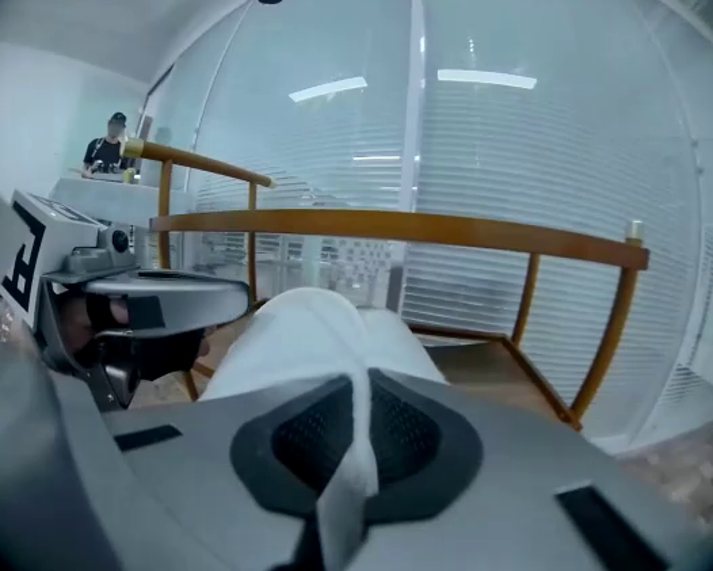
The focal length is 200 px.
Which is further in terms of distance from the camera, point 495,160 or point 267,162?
point 267,162

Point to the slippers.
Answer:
(304,330)

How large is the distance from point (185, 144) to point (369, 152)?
1141 millimetres

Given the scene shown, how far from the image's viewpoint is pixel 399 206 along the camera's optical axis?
0.489 m

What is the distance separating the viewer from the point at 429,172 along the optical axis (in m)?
0.449

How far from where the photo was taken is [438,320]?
1.665ft

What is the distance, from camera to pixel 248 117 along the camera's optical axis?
2.071 ft

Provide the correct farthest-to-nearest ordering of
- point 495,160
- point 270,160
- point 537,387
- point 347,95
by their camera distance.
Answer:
point 270,160
point 347,95
point 495,160
point 537,387

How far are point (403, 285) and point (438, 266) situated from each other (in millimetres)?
102

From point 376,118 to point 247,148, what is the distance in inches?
20.60

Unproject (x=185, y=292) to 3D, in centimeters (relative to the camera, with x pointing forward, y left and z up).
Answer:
(9.8, 9.8, -0.6)

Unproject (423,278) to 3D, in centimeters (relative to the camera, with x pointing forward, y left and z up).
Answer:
(50.4, -17.0, 1.6)

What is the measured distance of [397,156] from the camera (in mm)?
472

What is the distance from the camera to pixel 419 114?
422mm

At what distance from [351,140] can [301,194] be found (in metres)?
0.227

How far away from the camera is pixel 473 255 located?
45.0 centimetres

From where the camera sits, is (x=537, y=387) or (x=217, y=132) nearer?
(x=537, y=387)

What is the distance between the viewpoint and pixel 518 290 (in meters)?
0.424
